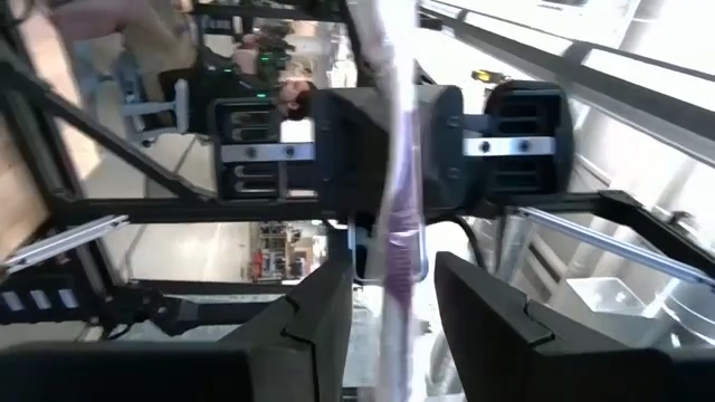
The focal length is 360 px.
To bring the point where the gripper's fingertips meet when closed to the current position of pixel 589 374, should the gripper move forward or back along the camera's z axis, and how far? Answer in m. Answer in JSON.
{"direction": "back", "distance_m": 0.065}

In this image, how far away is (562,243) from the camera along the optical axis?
258.3 cm

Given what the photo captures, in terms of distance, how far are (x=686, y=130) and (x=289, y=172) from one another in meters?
1.318

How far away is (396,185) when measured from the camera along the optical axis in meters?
0.108

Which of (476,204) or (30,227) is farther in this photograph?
(30,227)

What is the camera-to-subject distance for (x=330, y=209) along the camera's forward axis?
183mm

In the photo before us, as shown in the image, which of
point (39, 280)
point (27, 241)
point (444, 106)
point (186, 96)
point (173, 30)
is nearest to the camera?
point (444, 106)

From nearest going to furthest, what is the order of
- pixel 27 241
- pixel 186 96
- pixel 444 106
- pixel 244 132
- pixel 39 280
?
pixel 444 106, pixel 244 132, pixel 27 241, pixel 39 280, pixel 186 96

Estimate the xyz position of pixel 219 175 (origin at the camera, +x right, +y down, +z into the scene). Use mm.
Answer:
(-77, -15, 199)

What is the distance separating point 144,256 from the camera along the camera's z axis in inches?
113.89

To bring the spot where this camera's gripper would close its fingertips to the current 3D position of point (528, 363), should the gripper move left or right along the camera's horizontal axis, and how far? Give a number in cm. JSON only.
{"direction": "right", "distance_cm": 1.7}

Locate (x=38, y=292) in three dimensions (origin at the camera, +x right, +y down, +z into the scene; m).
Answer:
(-0.571, 0.157, 0.636)

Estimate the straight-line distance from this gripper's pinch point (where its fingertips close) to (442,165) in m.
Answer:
0.084

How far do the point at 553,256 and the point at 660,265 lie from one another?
90.17 inches

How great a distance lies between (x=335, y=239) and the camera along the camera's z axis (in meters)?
0.215

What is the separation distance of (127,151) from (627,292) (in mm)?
2157

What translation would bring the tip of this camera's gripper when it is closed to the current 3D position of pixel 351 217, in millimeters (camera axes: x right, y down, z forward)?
(-15, -11, 105)

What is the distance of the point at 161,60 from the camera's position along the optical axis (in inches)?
59.96

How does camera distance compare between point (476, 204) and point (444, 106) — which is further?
point (476, 204)

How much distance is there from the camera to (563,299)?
1.969m

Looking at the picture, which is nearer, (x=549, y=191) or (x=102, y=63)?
(x=549, y=191)

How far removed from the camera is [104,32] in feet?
4.657

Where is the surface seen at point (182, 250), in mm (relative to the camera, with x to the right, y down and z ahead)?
(-1707, 451, 3474)

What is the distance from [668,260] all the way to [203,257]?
3924 millimetres

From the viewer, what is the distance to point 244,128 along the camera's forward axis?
198mm

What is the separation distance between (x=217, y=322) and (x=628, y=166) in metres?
2.302
